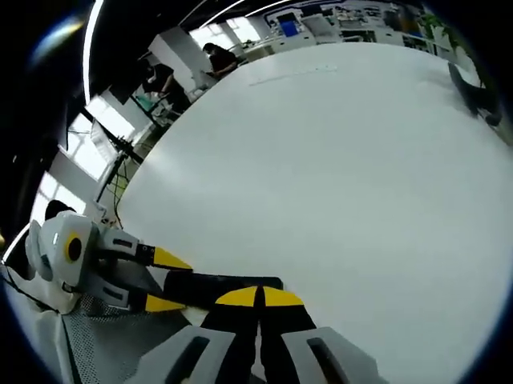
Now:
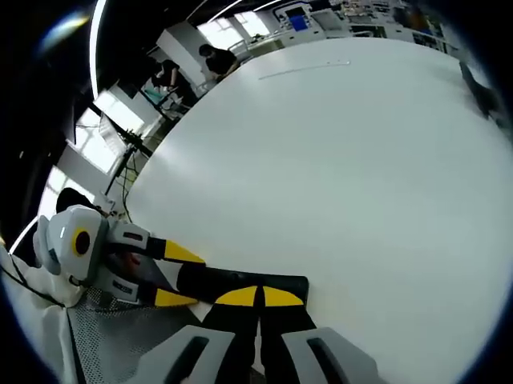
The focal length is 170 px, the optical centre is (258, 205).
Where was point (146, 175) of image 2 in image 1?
[137, 182]
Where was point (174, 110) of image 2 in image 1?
[164, 116]
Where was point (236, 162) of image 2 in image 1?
[226, 167]
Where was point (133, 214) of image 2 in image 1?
[123, 220]
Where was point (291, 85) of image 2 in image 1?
[281, 90]
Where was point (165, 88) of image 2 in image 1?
[156, 94]
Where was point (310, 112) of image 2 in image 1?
[299, 117]
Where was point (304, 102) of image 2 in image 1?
[293, 107]
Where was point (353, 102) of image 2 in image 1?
[342, 106]
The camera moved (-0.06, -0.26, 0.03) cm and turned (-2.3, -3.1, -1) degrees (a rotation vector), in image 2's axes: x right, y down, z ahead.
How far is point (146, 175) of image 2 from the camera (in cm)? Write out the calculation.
Match in image 1: (137, 182)
Lens distortion: too large to triangulate
Estimated depth: about 53.0 cm
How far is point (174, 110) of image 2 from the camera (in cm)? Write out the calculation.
Match in image 1: (164, 116)
Lens distortion: too large to triangulate
Estimated depth: about 171.6 cm
